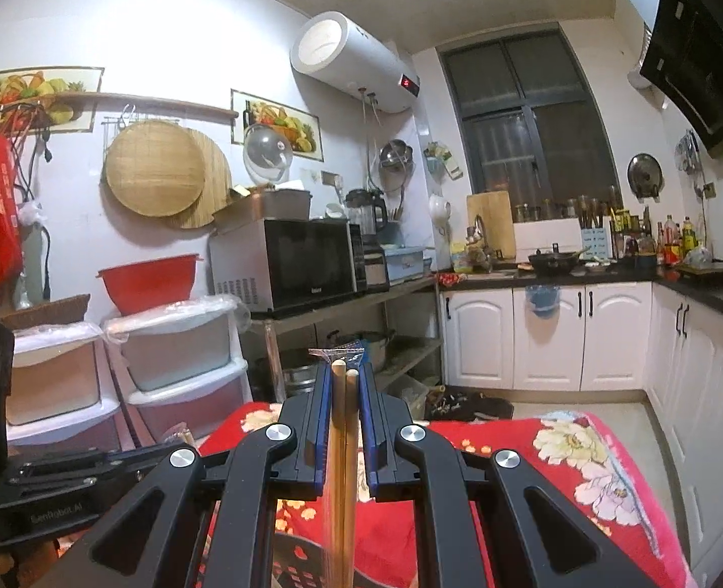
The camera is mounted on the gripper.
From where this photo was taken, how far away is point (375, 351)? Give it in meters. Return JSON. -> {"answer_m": 1.25}
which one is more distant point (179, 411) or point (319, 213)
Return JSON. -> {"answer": "point (319, 213)"}
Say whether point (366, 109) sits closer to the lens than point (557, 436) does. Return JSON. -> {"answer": false}
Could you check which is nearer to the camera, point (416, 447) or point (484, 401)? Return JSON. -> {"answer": "point (416, 447)"}
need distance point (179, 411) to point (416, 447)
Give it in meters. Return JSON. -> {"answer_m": 0.73}
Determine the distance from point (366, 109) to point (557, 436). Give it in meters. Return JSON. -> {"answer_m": 2.05}
